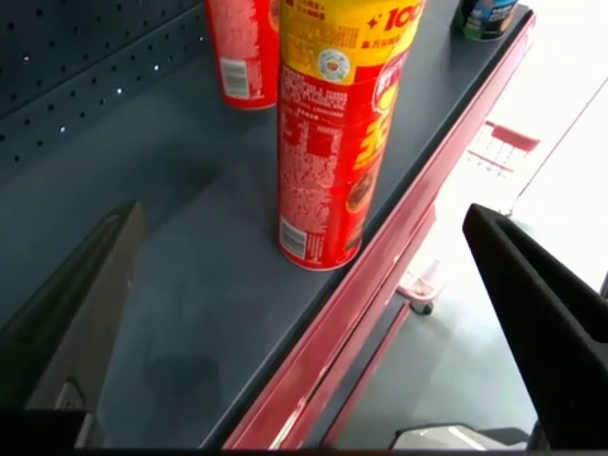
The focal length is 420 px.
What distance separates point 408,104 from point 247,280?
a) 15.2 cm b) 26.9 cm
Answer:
b
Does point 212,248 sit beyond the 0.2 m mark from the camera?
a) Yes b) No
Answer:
a
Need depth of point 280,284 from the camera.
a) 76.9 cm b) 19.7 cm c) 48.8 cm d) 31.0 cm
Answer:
d
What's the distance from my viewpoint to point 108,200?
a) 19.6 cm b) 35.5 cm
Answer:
b
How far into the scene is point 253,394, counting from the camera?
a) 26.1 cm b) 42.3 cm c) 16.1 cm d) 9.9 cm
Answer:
a
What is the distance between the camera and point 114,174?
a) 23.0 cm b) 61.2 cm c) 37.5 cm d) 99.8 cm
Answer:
c
